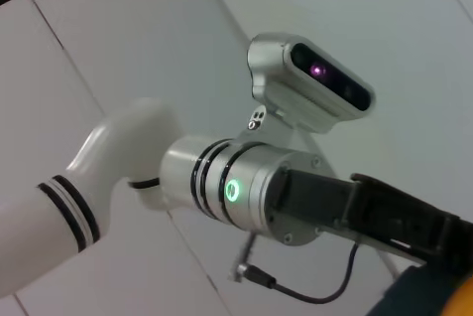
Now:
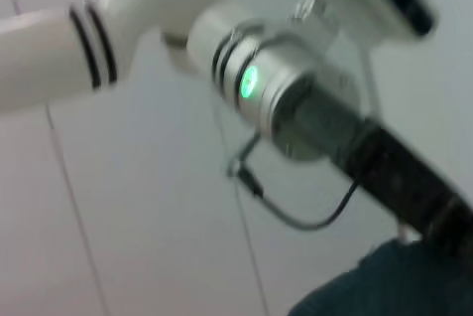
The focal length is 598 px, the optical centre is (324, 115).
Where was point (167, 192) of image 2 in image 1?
out of view
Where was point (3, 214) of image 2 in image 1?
out of view
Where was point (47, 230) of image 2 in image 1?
out of view
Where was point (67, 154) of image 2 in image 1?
out of view
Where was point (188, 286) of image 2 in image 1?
out of view
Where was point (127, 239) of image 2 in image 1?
out of view
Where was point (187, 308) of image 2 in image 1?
out of view
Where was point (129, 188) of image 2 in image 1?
out of view
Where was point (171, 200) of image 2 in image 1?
out of view
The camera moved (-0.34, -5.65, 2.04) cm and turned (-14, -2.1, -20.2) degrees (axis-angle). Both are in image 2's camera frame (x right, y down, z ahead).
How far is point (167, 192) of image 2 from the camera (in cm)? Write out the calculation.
In image 1: out of view, so can't triangulate
Depth by eye ≈ 143.6 cm
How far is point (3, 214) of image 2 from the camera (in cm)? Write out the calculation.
In image 1: out of view, so can't triangulate
Depth by eye ≈ 140.1 cm
